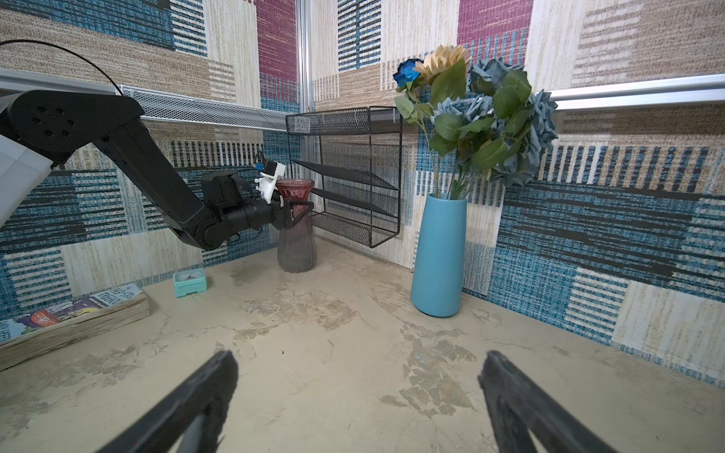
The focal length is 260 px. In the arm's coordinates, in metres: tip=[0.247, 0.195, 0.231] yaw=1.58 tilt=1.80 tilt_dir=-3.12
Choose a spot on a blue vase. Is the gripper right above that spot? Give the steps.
Blue vase: at (441, 239)
Where the gripper would land: below the image
Error right in the image ~ 0.155 m
Error up in the image ~ 0.358 m
Image right, in the arm's axes = (cos(yaw), sin(yaw)) = (cos(1.58), sin(1.58)) = (-0.009, 1.000)
Image up, in the arm's axes = (-sin(yaw), cos(yaw)) = (-1.000, -0.009)
Move = error right * image right + error up * image up = 0.155 * (-0.009, 1.000) + 0.358 * (-1.000, -0.009) = (-0.359, 0.152) m
Goal = tip + move = (0.247, 0.195) + (-0.359, 0.152) = (-0.112, 0.347) m
Distance to move = sqrt((-0.359)**2 + 0.152**2) = 0.390 m
Lined up (within 0.02 m)? 0.390 >= 0.02, so no
